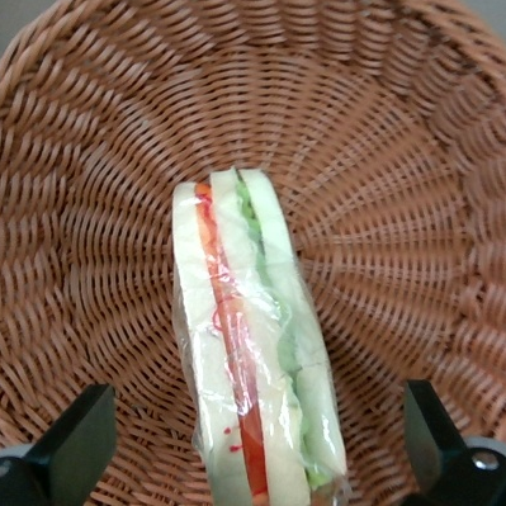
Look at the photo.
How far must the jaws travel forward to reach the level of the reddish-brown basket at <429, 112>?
10 cm along the approach axis.
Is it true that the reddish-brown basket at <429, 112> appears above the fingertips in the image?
Yes.
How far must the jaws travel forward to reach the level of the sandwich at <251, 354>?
1 cm along the approach axis.
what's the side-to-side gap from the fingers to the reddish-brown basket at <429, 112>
8 cm to the right, roughly.
